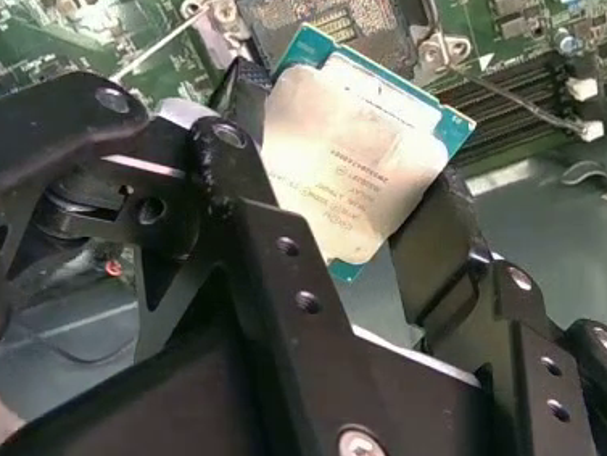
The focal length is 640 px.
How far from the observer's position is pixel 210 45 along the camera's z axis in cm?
24.1

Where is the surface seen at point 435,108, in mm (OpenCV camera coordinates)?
(30, -27, 142)

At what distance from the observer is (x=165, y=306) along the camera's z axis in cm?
10.3

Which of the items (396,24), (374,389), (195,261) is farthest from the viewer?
(396,24)

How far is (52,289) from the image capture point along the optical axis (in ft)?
1.142

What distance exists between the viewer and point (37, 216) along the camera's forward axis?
0.332 feet

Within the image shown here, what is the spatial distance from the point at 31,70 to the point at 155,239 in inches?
7.35

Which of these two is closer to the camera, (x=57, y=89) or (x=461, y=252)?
(x=57, y=89)

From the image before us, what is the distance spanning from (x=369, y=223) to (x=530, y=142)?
0.162 meters

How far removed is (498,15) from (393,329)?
13.3 centimetres

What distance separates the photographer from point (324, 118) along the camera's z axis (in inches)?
5.51

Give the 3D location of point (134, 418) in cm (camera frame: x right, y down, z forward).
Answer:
(-1.7, 1.9, 6.6)

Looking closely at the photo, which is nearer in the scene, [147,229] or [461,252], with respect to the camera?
[147,229]

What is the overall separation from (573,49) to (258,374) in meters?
0.238

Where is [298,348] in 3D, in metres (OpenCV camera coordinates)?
(-0.001, 0.014, 0.074)

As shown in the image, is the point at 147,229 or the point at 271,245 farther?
the point at 147,229

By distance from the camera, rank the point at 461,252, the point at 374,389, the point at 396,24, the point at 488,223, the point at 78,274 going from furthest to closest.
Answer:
1. the point at 78,274
2. the point at 488,223
3. the point at 396,24
4. the point at 461,252
5. the point at 374,389

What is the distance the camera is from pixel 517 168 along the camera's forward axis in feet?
0.967

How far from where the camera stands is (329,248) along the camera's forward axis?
0.524ft

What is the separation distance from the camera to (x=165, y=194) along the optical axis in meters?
0.108

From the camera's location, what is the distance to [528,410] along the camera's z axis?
0.283 feet

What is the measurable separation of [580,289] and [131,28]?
0.199 m

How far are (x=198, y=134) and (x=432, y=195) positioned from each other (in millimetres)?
62
